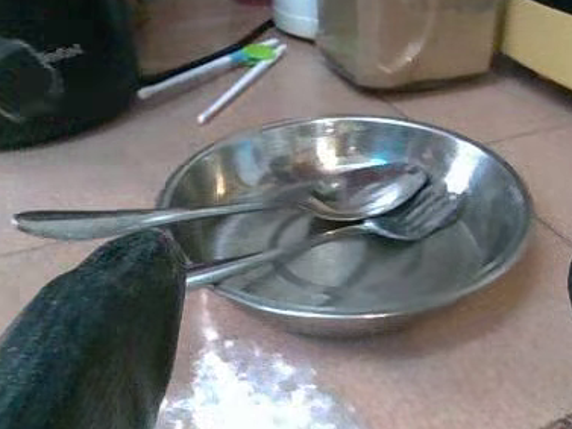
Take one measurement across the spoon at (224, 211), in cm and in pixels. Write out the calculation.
Actual size ≈ 17.8 cm
Edges: (40, 236), (424, 184)
Apparent size = sqrt((424 - 40)^2 + (236 - 184)^2) = 388 px
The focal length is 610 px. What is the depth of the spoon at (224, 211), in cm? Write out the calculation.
Depth = focal length * actual size / apparent size = 610 * 17.8 / 388 = 28.0 cm
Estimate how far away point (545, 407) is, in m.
0.219
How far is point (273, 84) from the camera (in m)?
0.471
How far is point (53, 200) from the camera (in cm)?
33.5
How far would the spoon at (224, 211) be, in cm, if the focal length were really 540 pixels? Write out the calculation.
Depth = focal length * actual size / apparent size = 540 * 17.8 / 388 = 24.8 cm
